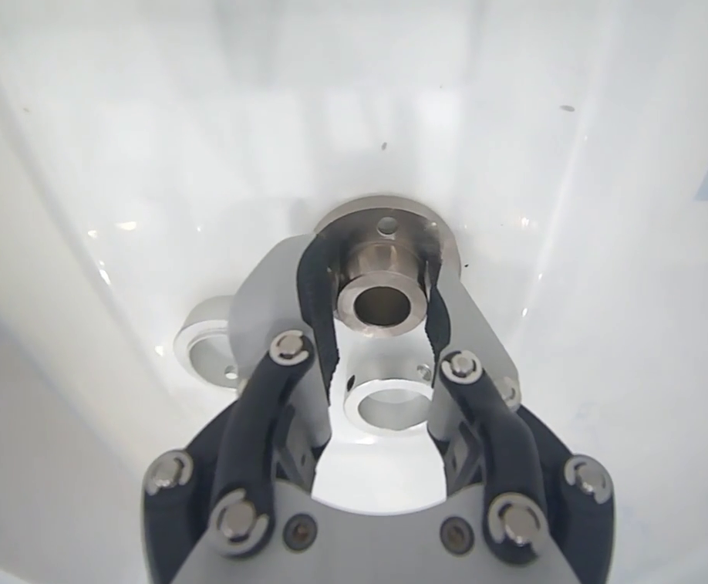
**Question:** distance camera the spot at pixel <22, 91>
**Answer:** 10.7 cm

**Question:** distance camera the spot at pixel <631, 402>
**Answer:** 19.0 cm

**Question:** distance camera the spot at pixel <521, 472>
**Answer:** 6.8 cm

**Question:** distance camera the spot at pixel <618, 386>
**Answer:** 18.1 cm

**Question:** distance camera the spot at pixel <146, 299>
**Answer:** 16.0 cm

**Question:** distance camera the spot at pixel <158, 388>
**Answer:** 20.3 cm

